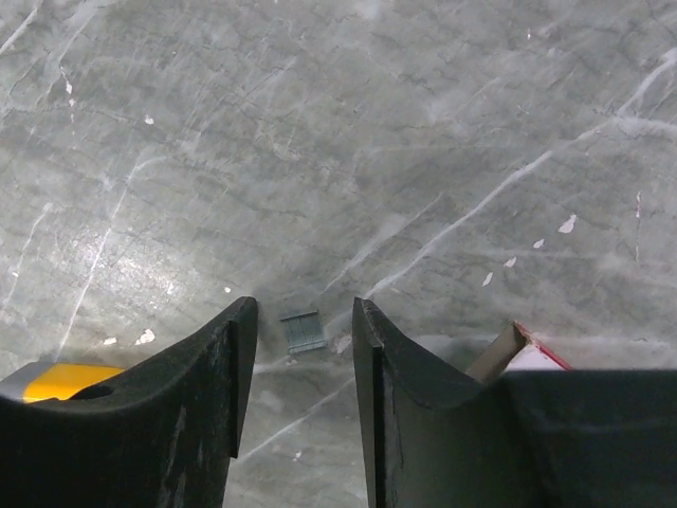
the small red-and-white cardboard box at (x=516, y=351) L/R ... right
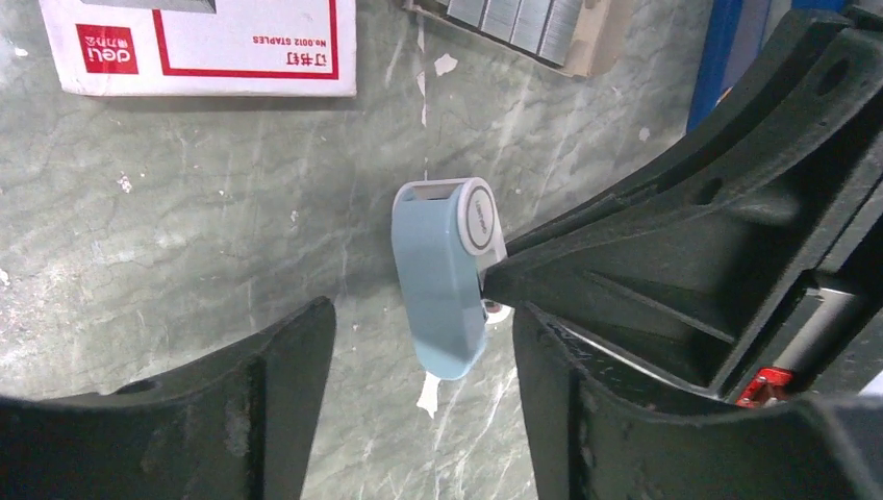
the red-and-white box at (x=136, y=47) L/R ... left
